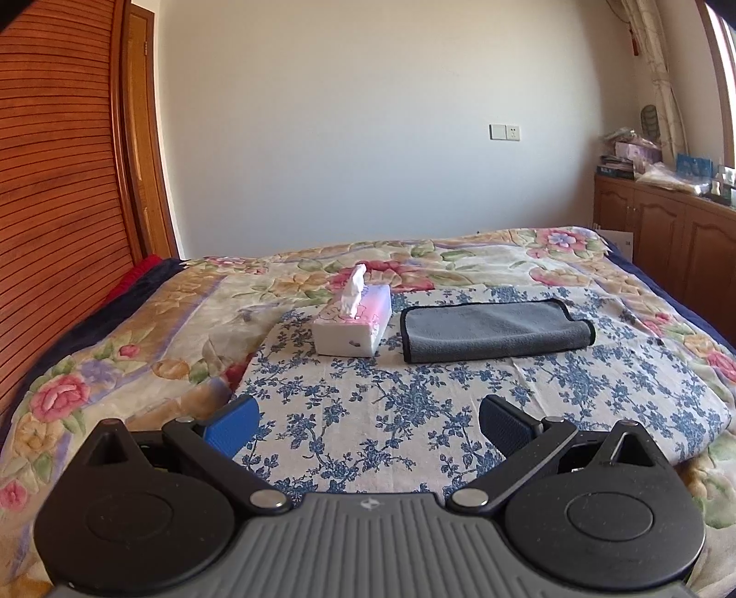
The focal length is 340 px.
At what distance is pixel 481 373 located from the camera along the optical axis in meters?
0.417

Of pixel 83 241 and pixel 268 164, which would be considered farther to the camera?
pixel 268 164

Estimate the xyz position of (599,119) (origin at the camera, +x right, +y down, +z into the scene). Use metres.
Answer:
(1.306, -1.142, 1.385)

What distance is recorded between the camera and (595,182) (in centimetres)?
154.6

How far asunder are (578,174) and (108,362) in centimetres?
215.3

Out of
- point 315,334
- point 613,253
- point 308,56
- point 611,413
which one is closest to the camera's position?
point 611,413

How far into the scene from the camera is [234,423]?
0.377 ft

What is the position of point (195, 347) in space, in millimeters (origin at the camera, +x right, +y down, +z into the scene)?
(-328, 55, 580)

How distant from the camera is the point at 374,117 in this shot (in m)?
1.503

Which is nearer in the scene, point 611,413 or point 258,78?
point 611,413

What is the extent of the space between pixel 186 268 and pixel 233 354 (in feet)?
1.619

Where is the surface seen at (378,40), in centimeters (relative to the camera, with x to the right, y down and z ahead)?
(3.7, -140.4, 130.8)

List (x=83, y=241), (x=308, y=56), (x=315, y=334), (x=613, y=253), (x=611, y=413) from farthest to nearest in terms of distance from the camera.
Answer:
(x=308, y=56) → (x=613, y=253) → (x=83, y=241) → (x=315, y=334) → (x=611, y=413)

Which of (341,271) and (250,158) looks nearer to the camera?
(341,271)

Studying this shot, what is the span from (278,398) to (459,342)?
247mm

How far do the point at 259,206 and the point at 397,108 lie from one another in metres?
0.887

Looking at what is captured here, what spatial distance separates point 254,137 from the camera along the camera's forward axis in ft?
5.059

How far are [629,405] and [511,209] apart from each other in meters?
1.592

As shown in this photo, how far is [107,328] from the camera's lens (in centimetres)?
56.8

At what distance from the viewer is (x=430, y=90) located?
4.681 ft

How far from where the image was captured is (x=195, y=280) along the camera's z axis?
32.56 inches

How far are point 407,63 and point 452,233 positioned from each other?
94.7 cm

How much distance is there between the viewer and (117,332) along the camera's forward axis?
1.850 feet
